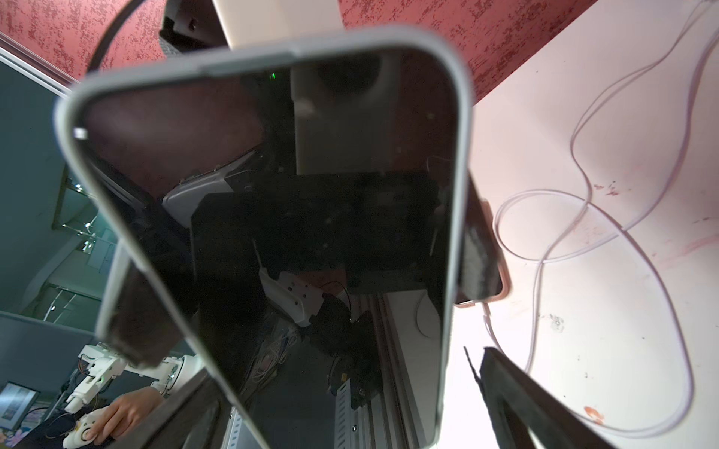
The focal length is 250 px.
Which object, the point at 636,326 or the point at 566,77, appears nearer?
the point at 636,326

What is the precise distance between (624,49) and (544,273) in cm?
31.6

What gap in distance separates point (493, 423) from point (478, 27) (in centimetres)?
60.8

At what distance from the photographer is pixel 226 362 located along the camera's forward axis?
0.07 m

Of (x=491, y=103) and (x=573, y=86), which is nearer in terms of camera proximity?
(x=573, y=86)

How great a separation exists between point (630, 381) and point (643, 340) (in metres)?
0.03

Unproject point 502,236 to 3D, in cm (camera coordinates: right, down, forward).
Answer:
(20.1, 2.2, 34.3)

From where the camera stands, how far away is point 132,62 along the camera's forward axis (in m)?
0.52

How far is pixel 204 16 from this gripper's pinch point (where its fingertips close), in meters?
0.19

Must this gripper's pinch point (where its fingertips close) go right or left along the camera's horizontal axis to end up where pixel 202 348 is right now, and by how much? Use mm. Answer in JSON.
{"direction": "left", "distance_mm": 42}

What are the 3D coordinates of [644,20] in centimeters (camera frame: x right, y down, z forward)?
(39.2, -25.1, 33.9)

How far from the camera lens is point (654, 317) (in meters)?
0.21

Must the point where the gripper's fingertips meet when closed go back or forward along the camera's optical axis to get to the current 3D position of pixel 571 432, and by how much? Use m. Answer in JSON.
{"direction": "back", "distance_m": 0.036}

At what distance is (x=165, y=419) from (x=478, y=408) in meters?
0.31

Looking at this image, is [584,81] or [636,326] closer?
[636,326]

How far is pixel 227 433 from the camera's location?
600 mm

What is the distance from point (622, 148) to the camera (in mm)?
286

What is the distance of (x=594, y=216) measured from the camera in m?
0.28

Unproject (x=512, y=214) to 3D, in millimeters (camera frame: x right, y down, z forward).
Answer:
(218, -6, 349)

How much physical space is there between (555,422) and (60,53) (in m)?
0.85

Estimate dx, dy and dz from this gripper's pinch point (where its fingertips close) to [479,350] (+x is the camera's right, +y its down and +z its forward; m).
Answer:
(0.148, 0.094, 0.203)

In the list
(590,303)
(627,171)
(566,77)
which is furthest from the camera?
(566,77)

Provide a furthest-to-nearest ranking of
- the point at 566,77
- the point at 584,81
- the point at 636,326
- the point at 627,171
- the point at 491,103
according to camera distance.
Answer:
1. the point at 491,103
2. the point at 566,77
3. the point at 584,81
4. the point at 627,171
5. the point at 636,326

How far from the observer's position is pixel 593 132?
1.046 feet

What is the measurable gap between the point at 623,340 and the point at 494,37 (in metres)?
0.52

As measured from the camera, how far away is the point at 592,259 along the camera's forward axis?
0.853 feet

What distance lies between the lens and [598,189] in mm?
285
